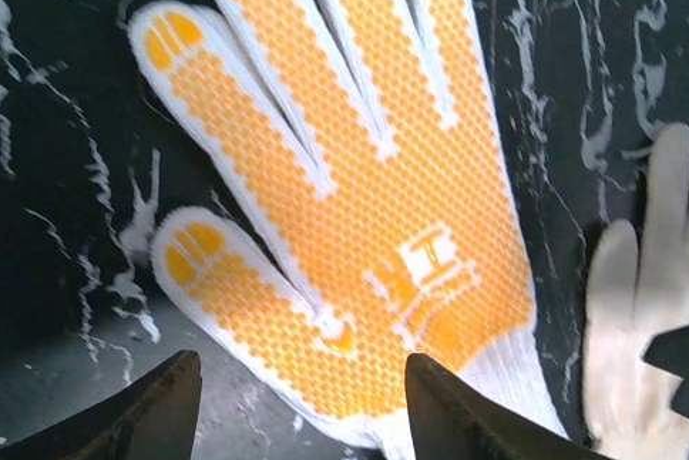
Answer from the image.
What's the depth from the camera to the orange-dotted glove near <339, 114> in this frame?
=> 19cm
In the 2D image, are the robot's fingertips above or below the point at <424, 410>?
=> above
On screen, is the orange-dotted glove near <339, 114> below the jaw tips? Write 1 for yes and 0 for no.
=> 0
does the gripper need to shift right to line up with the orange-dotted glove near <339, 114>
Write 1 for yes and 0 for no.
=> 1
